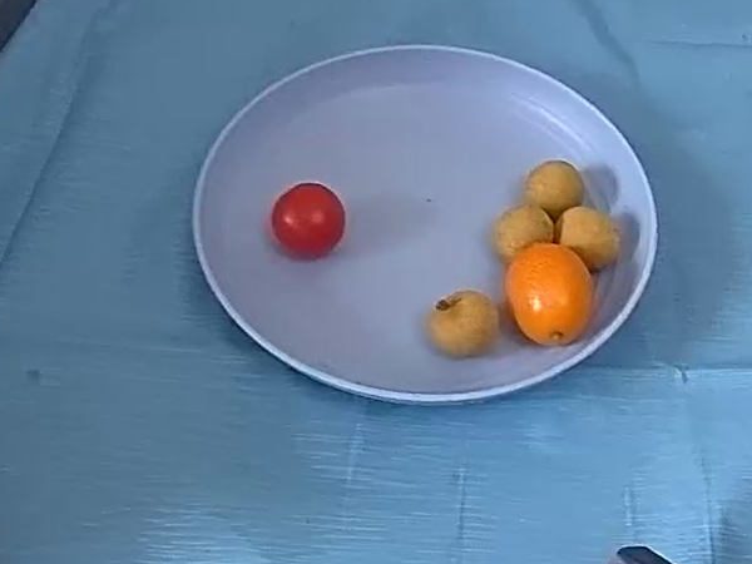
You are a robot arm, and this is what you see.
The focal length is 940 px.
Input: Judging by true size rather than image size, which is smaller: the red tomato located at column 307, row 219 or the pale blue plate located at column 332, row 119?
Output: The red tomato.
Input: Toward the orange kumquat: must the pale blue plate located at column 332, row 119 shift left or right in the frame?
Output: Right.
Input: Using the orange kumquat as the anchor, say whether the red tomato located at column 307, row 219 is right or left of it in the image.
Output: Left.
Input: To place the pale blue plate located at column 332, row 119 at the orange kumquat, would a person move it down or up in the picture?
Output: Down.
Input: The direction from the pale blue plate located at column 332, row 119 to the red tomato located at column 307, row 219 in the image: down or up?
Output: Down.
